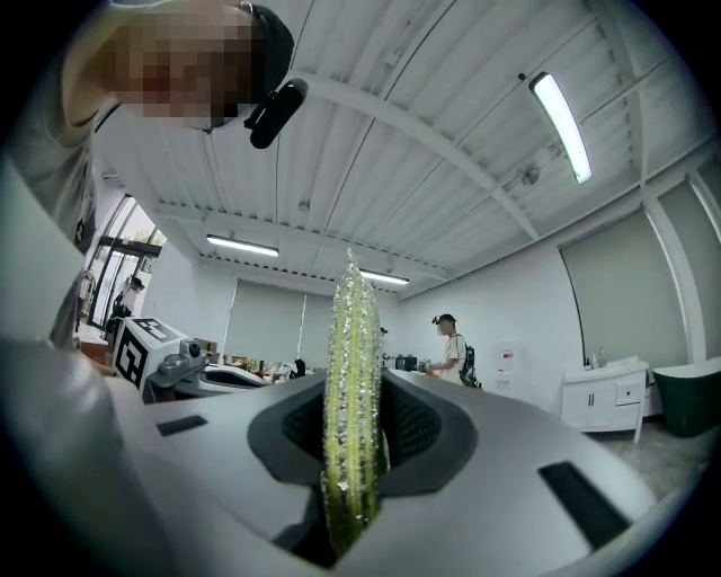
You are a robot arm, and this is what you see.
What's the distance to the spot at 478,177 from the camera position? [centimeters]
Roughly 123.9 centimeters from the viewpoint.
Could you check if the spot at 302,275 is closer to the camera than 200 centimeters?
No.
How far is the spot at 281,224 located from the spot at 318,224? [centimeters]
58.1 centimeters or so.
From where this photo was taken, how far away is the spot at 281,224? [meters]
2.306 meters or so.
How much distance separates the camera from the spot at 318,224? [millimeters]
I'd estimate 2326 millimeters.
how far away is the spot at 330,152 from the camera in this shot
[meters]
The depth is 1.330 meters.
